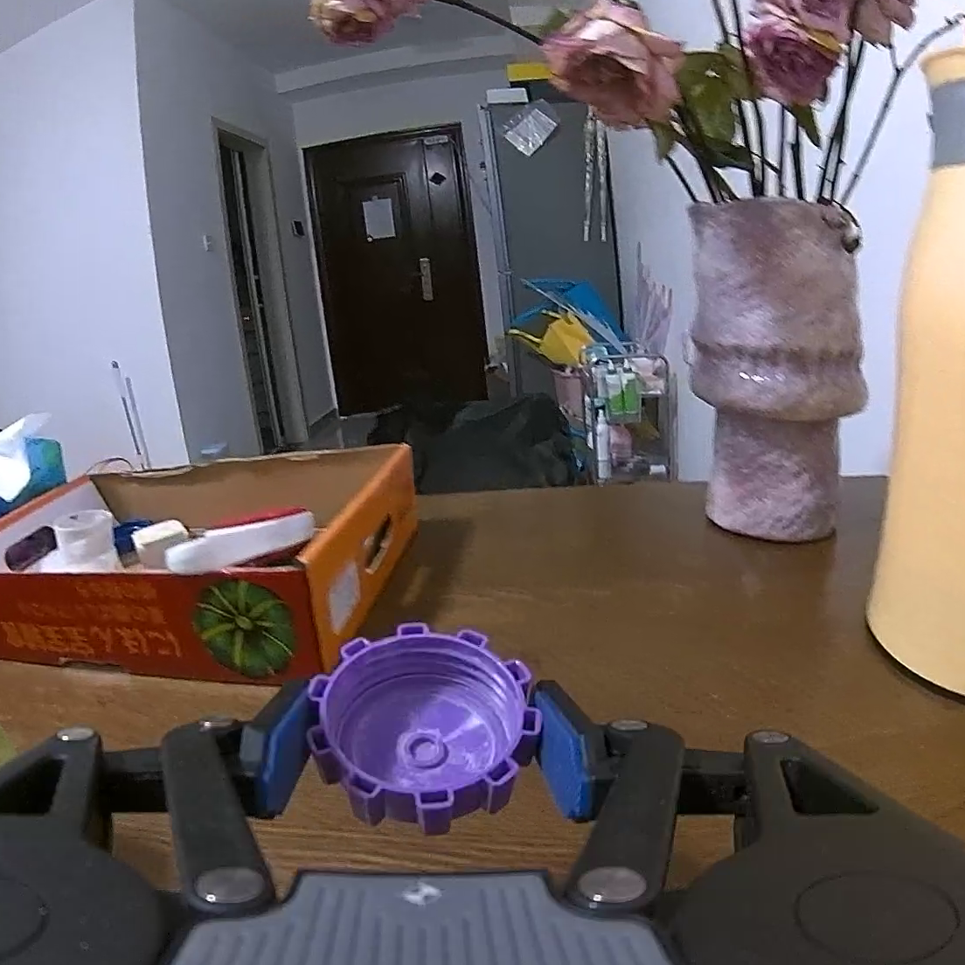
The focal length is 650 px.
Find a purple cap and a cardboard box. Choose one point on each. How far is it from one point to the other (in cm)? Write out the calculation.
Purple cap: pixel (424, 728), depth ≈ 13.6 cm
Cardboard box: pixel (142, 621), depth ≈ 33.1 cm
Offset across the image ≈ 15.4 cm
Depth offset = 33.1 - 13.6 = 19.5 cm
Total distance = √(offset across the image² + depth offset²) = √(15.4² + 19.5²) = 24.8 cm
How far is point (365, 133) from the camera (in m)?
3.982
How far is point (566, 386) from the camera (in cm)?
258.0
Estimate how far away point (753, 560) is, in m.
0.399
